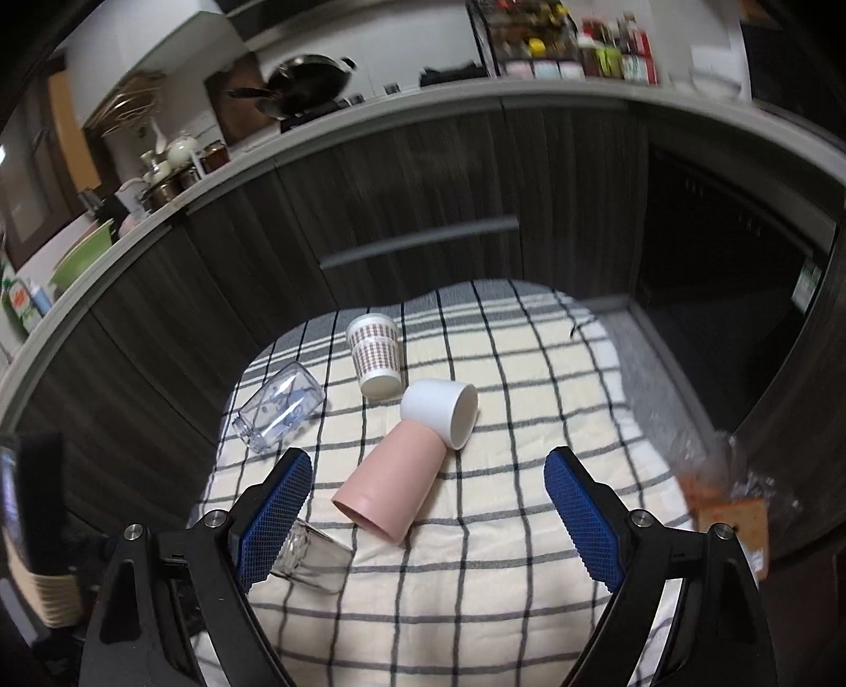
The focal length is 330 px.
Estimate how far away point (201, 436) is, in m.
0.77
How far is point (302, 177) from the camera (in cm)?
70.9
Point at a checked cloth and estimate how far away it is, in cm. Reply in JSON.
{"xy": [489, 597], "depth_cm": 22.6}
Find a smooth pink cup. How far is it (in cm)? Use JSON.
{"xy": [383, 497], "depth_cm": 25.2}
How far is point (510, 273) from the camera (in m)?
0.95
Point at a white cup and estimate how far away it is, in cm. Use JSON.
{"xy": [444, 406], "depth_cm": 30.5}
